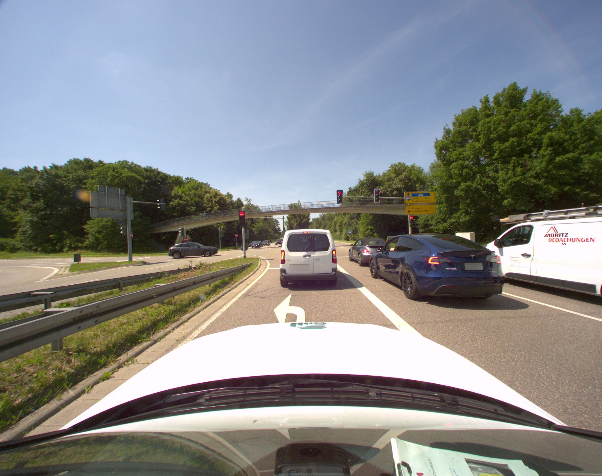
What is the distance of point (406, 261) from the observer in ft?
18.5

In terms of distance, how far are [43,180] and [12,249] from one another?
16.6 meters

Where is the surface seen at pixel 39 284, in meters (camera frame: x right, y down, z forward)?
(-12.66, 2.23, 10.73)

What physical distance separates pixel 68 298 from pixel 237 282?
401 centimetres

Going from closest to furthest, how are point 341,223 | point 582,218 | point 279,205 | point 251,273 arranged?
point 582,218 → point 251,273 → point 279,205 → point 341,223

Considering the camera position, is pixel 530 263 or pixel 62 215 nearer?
pixel 530 263

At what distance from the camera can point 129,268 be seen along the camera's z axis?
1579cm

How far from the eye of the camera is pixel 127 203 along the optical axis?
1947 centimetres

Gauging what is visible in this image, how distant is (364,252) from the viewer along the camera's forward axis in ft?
37.6

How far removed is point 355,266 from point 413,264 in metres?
6.68

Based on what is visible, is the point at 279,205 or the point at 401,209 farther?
the point at 279,205

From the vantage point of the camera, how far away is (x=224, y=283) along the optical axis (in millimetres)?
7318

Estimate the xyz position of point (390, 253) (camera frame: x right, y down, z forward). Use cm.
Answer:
(260, 51, 686)

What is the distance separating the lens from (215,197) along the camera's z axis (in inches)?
2388

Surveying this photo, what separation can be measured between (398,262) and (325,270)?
2059 mm

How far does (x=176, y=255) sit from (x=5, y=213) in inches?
2379

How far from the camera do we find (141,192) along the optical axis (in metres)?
48.4

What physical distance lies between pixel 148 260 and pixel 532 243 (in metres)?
29.2

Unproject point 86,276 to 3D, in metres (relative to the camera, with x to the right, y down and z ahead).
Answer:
(-12.37, 2.20, 12.76)

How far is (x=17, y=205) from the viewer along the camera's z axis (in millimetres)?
52096

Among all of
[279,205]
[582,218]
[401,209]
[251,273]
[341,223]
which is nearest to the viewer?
[582,218]

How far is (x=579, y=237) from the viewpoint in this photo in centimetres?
506
